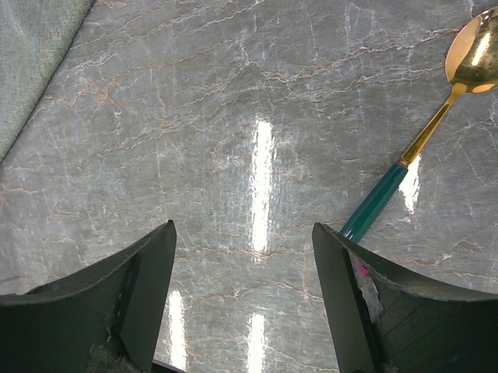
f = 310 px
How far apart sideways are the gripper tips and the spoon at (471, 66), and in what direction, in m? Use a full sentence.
The lateral offset of the spoon at (471, 66) from the gripper fingertips is 0.129 meters to the right.
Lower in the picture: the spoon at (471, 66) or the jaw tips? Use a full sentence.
The jaw tips are lower in the picture.
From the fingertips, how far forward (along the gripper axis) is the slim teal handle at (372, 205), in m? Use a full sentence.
The along-axis distance from the fingertips to the slim teal handle at (372, 205) works out to 0.049 meters.
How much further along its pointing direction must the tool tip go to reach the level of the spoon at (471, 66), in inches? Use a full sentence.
The approach-axis offset between the TCP and the spoon at (471, 66) is 3.2 inches.
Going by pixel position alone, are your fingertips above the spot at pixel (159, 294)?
Yes.
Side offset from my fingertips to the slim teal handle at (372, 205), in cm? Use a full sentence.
The arm's lateral step to align the jaws with the slim teal handle at (372, 205) is 9.1 centimeters to the right.
